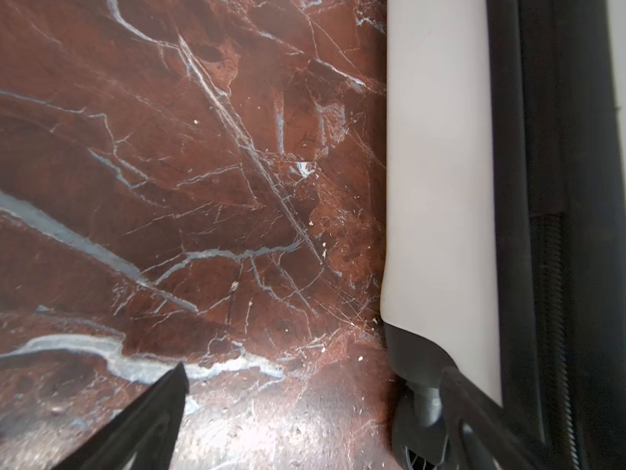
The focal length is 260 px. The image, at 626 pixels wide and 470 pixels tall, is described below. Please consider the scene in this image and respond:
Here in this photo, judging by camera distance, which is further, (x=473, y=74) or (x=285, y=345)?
(x=285, y=345)

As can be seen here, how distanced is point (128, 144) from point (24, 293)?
71mm

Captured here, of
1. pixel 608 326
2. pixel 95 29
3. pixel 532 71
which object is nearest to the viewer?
pixel 608 326

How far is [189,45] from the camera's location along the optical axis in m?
0.14

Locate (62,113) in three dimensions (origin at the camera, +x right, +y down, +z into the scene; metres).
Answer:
(-0.109, -0.049, 0.114)

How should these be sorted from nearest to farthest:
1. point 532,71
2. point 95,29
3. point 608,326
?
point 608,326 → point 532,71 → point 95,29

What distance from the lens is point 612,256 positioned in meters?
0.07

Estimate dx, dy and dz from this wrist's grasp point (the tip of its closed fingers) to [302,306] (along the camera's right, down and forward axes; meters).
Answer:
(-0.006, -0.010, 0.067)

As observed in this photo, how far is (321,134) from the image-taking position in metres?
0.18

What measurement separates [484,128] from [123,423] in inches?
6.32

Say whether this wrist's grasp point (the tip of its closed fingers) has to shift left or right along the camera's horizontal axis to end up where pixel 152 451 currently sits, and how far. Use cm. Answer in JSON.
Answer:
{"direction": "left", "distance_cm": 4.9}

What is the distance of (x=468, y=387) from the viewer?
0.08m

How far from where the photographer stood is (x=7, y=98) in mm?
106

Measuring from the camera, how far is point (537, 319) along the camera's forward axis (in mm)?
91

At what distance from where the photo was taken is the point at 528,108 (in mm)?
98

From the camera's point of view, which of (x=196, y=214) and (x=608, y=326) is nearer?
(x=608, y=326)

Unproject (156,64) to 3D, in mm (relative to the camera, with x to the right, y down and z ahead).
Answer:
(-79, -81, 133)

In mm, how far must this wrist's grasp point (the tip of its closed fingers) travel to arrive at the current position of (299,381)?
71

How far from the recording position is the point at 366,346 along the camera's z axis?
7.16 inches

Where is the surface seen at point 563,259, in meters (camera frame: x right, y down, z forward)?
(0.080, 0.007, 0.084)

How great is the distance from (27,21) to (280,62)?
0.12 metres

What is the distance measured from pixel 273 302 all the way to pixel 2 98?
143 mm

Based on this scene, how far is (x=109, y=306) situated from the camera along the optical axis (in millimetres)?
118

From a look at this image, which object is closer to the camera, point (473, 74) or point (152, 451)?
point (152, 451)

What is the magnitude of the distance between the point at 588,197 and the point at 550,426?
0.07 meters

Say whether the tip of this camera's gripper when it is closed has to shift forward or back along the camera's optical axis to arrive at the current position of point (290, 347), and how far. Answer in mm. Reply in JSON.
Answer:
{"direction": "forward", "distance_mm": 62}

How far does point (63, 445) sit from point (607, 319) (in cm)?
19.7
